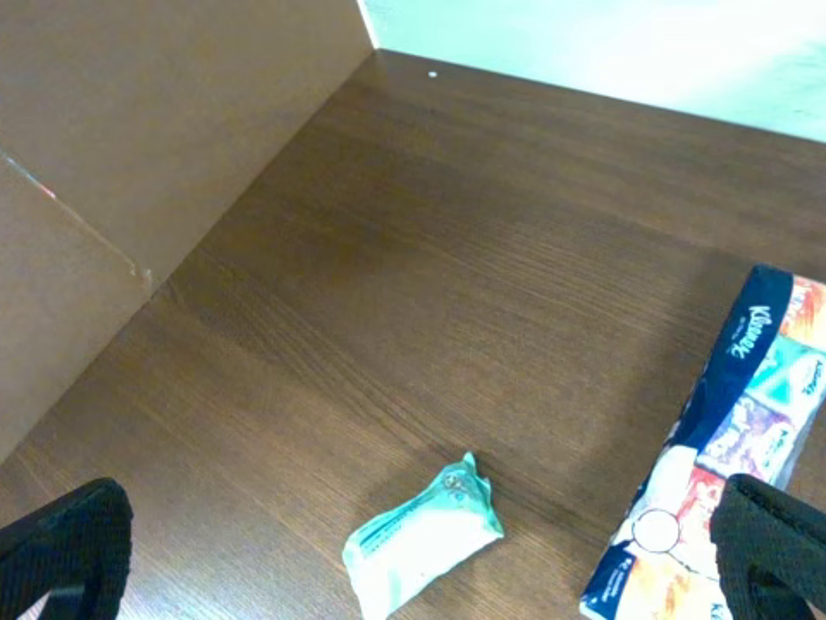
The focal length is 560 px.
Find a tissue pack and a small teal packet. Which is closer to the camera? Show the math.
Tissue pack: pixel (752, 431), depth ≈ 33.8 cm
Small teal packet: pixel (425, 534), depth ≈ 37.2 cm
Depths: 33.8 < 37.2
Closer to the camera: tissue pack
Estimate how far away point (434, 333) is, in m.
0.499
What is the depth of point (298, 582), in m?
0.417
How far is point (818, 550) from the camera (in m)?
0.068
